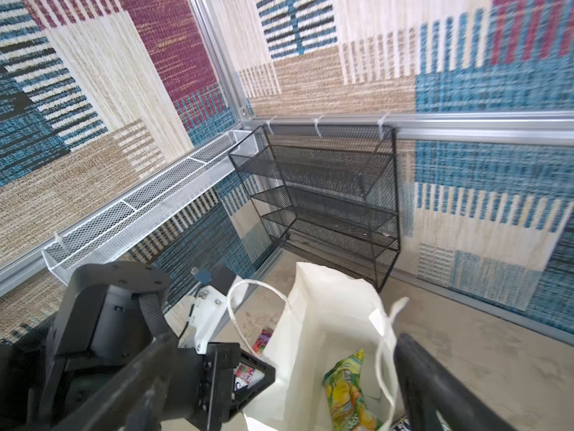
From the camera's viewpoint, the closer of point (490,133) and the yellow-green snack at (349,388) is point (490,133).
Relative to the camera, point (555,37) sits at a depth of 27.2 centimeters.
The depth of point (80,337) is 16.6 centimeters.
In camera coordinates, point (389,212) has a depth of 51.4 centimeters.
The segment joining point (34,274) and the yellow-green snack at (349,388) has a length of 57.6 centimeters.
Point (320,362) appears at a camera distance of 52.7 centimeters.
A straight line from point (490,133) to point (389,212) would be 22.0 centimeters long.
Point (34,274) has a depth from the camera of 41.9 centimeters.
